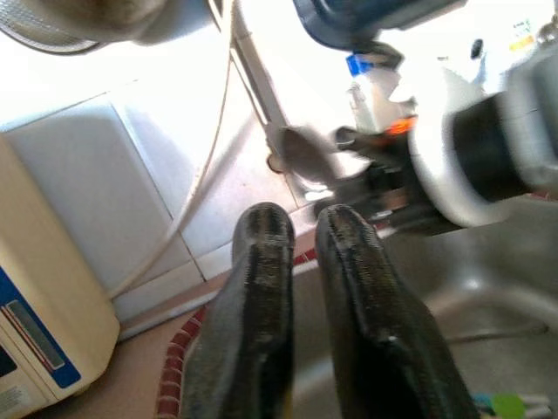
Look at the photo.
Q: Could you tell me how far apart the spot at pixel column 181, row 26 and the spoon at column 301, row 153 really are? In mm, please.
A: 227 mm
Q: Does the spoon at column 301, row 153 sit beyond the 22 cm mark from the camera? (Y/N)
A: Y
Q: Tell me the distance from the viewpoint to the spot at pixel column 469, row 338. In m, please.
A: 0.409 m
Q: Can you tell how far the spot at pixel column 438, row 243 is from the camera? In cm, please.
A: 45.2 cm
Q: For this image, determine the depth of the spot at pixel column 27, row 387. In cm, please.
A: 29.7 cm
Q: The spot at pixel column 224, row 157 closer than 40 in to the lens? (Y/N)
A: Y
